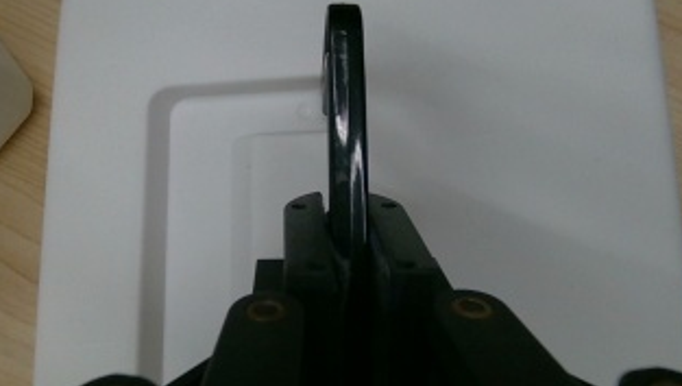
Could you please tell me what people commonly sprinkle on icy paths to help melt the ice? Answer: Salt
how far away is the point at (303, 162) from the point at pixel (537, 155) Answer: ~7.8 cm.
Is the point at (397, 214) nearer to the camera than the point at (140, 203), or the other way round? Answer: The point at (397, 214).
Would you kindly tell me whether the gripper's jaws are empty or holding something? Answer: Holding something
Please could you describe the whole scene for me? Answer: Two black gripper jaws reach up from the bottom of the view, with a slim, shiny dark object standing between them. Behind them is a large white panel with a shallow recessed outline, resting on a light wood-grain surface. Part of a pale object also shows at the left edge.
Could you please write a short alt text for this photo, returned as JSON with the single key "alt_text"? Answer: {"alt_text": "A black gripper holds a thin, glossy dark object above a white panel on a wood-grain surface."}
